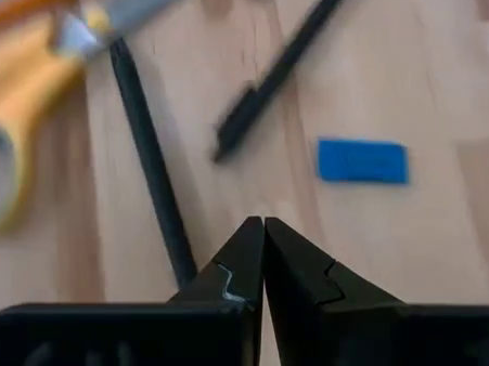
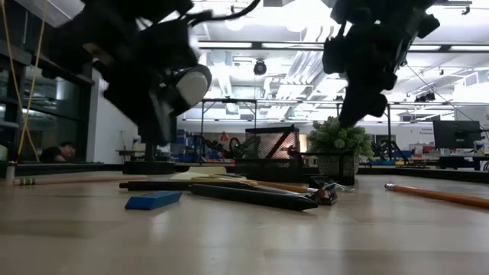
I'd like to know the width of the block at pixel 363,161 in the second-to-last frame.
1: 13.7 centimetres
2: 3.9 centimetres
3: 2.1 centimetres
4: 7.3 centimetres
3
